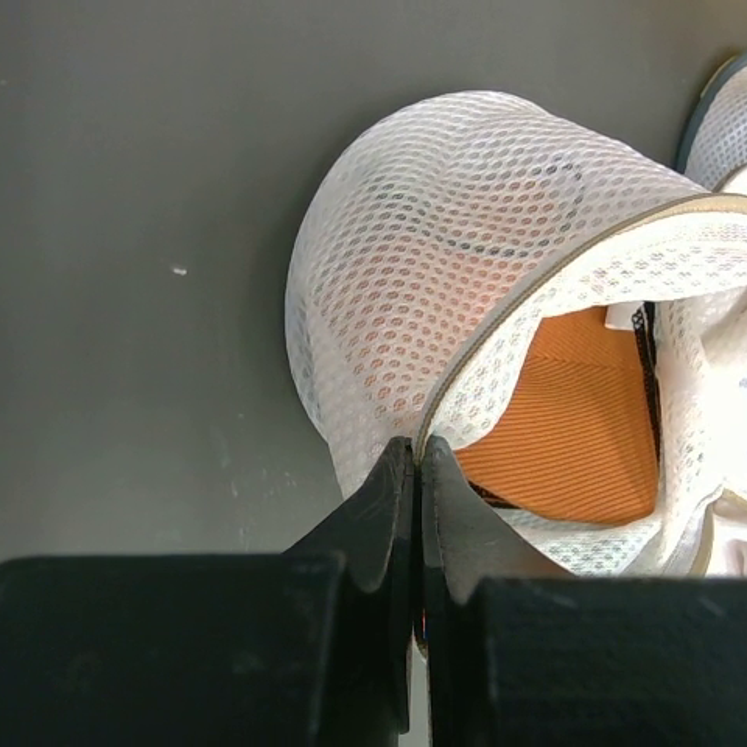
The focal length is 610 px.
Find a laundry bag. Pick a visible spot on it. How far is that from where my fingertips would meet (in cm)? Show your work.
Where the fingertips would meet: at (418, 452), depth ≈ 14.9 cm
Laundry bag: at (476, 221), depth ≈ 16.6 cm
Forward = object depth - fingertip depth = 16.6 - 14.9 = 1.7 cm
Right of the fingertips ≈ 1.6 cm
Down from the fingertips ≈ -6.1 cm
Distance = √(forward² + right² + down²) = √(1.7² + 1.6² + (-6.1)²) = 6.5 cm
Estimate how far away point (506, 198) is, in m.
0.17
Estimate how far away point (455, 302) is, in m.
0.15
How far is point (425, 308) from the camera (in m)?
0.15
